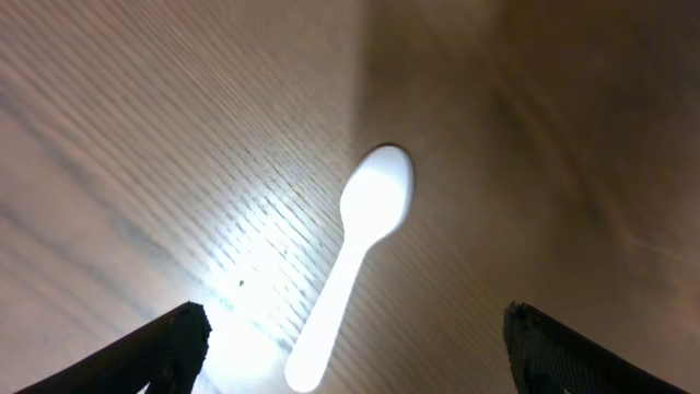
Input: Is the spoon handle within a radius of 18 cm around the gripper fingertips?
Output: yes
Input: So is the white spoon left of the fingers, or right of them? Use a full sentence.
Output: To grasp the white spoon, the jaws have to slide right.
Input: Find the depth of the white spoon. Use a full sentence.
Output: The picture puts the white spoon at a depth of 19.0 cm.
